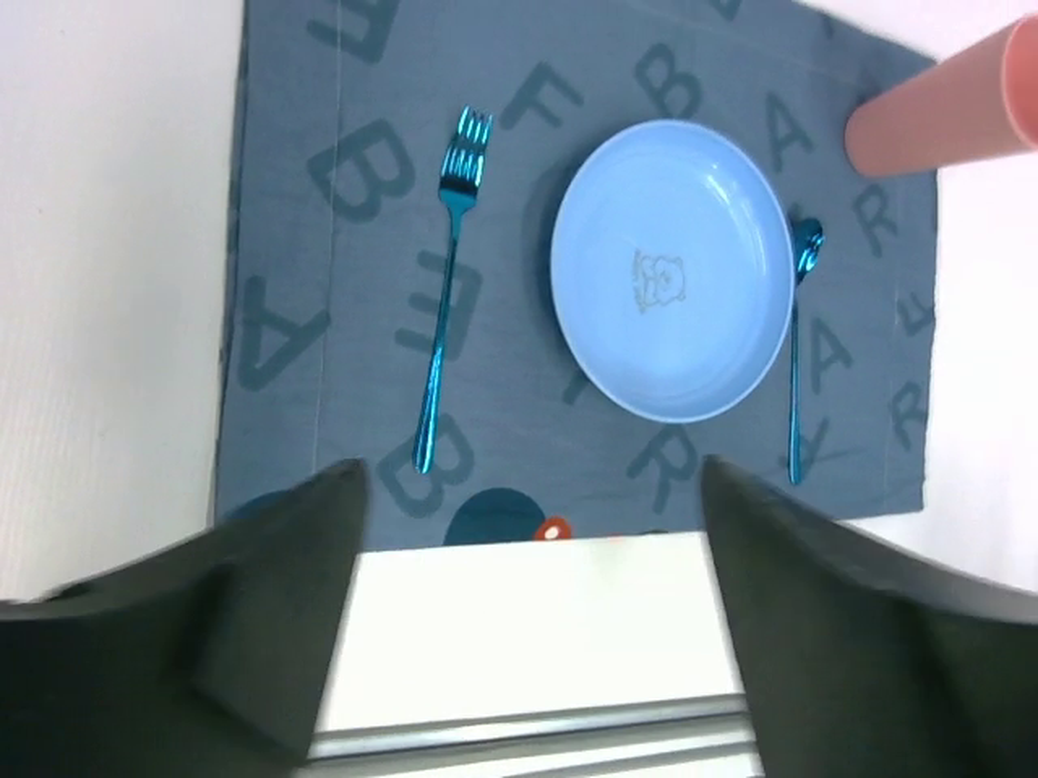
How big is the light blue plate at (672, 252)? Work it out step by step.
Real size ≈ 19.9 cm
Edge pixels: (673, 120), (673, 422)
Size in the image = 422 − 120 = 302 px
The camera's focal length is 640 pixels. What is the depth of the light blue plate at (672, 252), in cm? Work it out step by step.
Distance from the camera = focal length × real size / size in the image = 640 × 19.9 / 302 = 42.2 cm
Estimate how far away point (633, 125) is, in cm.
42.9
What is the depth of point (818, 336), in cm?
51.2
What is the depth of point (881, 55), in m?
0.537
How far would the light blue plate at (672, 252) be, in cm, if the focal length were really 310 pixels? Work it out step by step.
Distance from the camera = focal length × real size / size in the image = 310 × 19.9 / 302 = 20.4 cm
